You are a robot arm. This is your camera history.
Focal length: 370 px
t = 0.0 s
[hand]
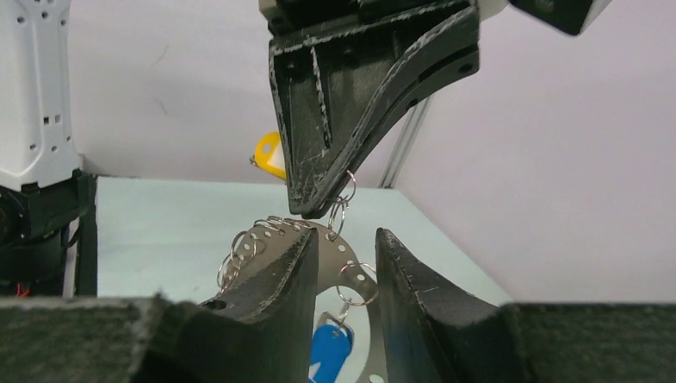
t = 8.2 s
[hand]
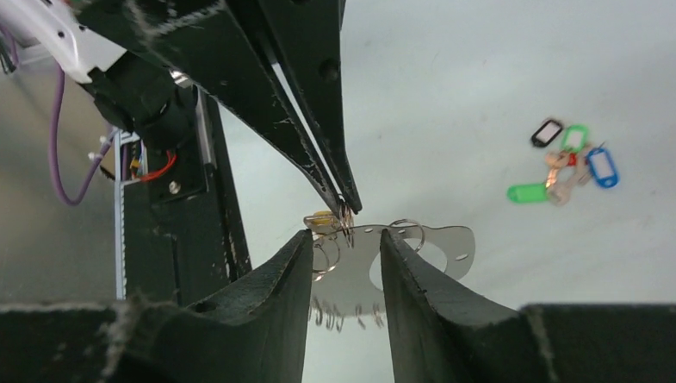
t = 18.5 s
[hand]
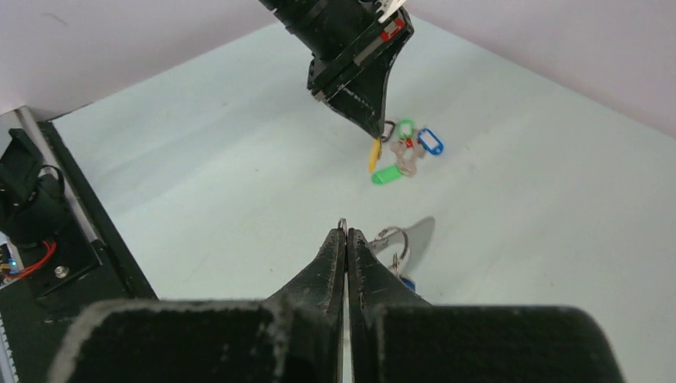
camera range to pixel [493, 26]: 688 mm
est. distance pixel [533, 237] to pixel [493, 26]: 439 mm
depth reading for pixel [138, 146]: 592 mm
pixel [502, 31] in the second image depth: 538 mm
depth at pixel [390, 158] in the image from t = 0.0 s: 1043 mm
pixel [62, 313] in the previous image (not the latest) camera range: 35 mm
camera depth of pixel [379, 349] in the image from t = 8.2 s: 365 mm
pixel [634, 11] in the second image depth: 527 mm
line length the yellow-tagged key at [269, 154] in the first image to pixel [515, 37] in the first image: 758 mm
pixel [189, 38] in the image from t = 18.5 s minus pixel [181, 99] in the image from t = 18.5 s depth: 119 mm
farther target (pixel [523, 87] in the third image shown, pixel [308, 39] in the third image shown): pixel [523, 87] in the third image shown
